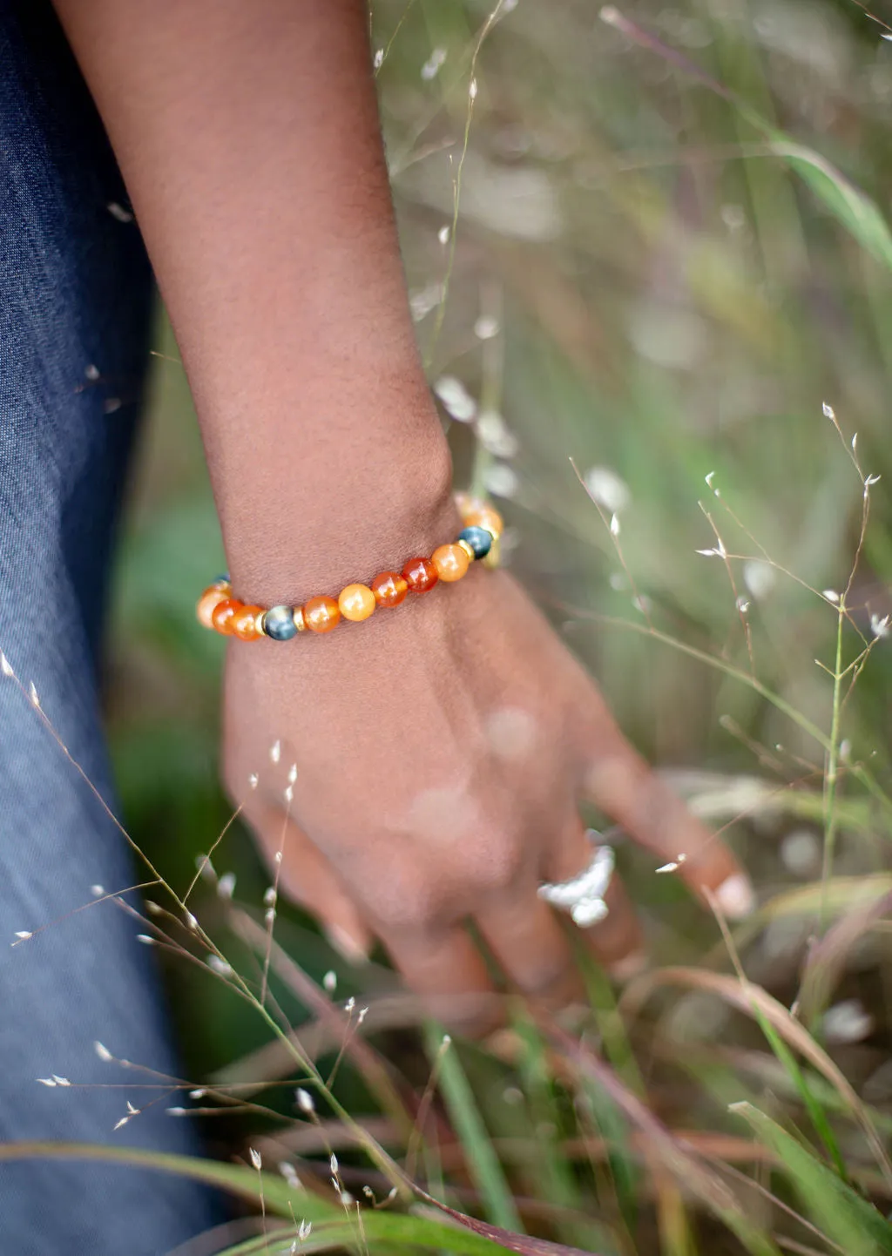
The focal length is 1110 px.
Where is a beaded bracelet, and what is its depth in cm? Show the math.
Position in the image: (357, 596)
Edges: (204, 625), (497, 540)
Size in pixels = √((497 - 204)² + (625 - 540)²) = 305 px
Actual size ≈ 7.2 cm
Distance from the camera = focal length · actual size / size in pixels = 1110 · 7.2 / 305 = 26.2 cm
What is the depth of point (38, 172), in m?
0.257
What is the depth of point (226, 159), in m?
0.232
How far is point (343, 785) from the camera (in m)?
0.271
